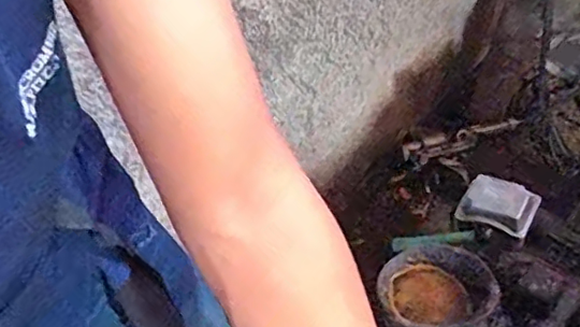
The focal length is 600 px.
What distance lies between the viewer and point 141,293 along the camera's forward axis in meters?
0.519

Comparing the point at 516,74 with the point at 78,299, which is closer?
the point at 78,299

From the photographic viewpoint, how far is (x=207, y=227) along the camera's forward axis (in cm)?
32.2

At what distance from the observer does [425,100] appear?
160.9cm

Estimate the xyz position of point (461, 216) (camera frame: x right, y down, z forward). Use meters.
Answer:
(0.215, 0.067, 0.757)

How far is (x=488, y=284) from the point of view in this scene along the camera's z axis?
2.098ft

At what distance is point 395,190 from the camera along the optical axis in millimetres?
1573

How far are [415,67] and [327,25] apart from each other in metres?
0.470

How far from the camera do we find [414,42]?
1506 millimetres

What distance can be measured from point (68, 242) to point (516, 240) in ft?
1.677

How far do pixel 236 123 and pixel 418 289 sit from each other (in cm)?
46.1

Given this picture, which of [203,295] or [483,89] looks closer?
[203,295]

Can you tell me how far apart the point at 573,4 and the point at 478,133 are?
0.564 metres

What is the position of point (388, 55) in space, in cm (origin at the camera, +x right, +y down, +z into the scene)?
(23.7, -26.1, 145.7)

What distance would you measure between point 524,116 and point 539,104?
0.180ft

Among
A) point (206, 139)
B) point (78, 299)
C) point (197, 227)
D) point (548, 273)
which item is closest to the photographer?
point (206, 139)

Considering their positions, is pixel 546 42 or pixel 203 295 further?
pixel 546 42

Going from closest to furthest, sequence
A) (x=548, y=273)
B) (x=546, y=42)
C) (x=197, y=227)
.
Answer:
(x=197, y=227)
(x=548, y=273)
(x=546, y=42)

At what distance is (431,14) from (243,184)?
4.292 feet

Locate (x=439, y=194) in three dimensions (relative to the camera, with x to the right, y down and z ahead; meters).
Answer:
(0.390, 0.080, 1.572)

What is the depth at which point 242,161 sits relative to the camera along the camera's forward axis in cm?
30.7

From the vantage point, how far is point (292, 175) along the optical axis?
0.342m

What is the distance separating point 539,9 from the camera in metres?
1.568
